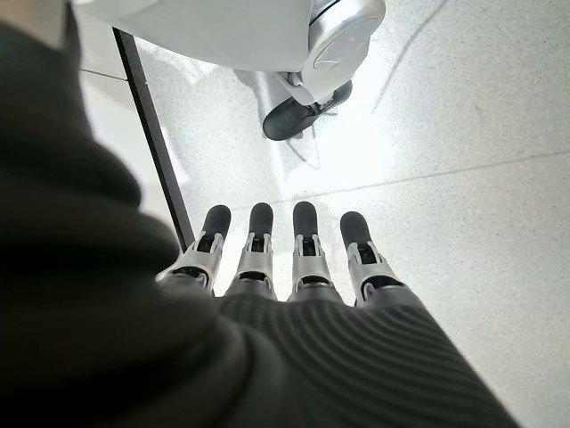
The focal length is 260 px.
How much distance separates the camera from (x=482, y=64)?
43.7cm

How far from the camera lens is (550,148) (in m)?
0.445

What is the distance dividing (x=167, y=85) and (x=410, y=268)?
0.637 metres

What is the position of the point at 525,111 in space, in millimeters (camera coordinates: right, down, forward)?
(448, -176, 440)

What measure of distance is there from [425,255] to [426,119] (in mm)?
267

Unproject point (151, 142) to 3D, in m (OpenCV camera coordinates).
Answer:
(-0.212, -0.142, 0.510)

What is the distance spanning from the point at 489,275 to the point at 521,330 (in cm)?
14.7

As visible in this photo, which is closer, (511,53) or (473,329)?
(511,53)

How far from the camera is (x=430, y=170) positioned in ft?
1.640

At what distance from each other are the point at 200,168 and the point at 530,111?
61.5cm

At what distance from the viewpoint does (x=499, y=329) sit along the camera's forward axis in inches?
21.77

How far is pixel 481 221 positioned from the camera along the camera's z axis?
50.5cm

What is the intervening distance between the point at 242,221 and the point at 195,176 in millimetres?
148

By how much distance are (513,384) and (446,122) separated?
0.605 metres

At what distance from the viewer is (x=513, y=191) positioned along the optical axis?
1.567 feet

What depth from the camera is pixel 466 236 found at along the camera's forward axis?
0.518 meters

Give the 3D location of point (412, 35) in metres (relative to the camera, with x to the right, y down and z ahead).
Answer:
(0.254, -0.304, 0.444)

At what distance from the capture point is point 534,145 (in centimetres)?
45.1

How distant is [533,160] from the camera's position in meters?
0.457
